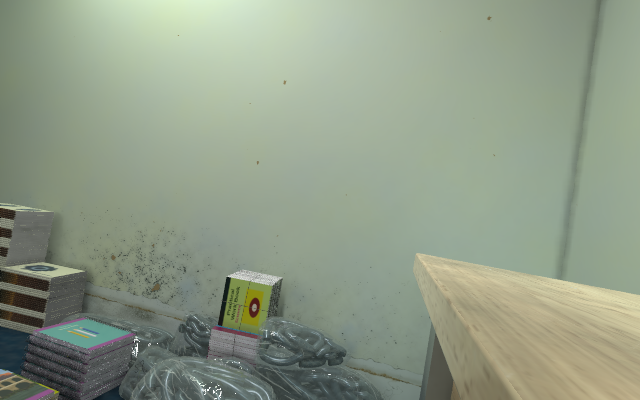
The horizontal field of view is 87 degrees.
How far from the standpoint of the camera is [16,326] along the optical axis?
1676 millimetres

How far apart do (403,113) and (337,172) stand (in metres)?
0.415

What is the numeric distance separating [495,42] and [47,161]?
253.3 cm

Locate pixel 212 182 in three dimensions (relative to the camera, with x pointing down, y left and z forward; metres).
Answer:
(-0.092, 0.568, 1.782)

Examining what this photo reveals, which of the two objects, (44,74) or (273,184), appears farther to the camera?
(44,74)

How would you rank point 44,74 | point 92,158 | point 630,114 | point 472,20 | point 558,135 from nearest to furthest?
point 630,114
point 558,135
point 472,20
point 92,158
point 44,74

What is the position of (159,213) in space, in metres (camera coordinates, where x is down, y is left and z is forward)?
(0.074, 0.874, 1.839)

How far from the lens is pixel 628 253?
1.021 metres

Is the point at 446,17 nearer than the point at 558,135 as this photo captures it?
No

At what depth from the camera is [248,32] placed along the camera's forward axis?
5.909ft

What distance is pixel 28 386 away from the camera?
1088 millimetres

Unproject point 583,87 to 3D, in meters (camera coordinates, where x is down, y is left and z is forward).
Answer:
(-0.477, -1.118, 1.432)

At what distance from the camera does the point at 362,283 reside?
1.574 m

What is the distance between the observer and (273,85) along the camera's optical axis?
68.76 inches

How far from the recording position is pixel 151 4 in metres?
1.952

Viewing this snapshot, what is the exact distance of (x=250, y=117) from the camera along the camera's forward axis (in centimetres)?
176.2

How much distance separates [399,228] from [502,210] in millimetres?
444

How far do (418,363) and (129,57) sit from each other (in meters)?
2.235

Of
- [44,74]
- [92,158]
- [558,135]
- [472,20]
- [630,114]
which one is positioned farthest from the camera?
[44,74]

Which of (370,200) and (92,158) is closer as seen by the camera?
(370,200)

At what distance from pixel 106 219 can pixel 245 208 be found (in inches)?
33.42

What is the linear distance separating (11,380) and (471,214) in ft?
5.908

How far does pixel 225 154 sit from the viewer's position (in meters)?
1.778
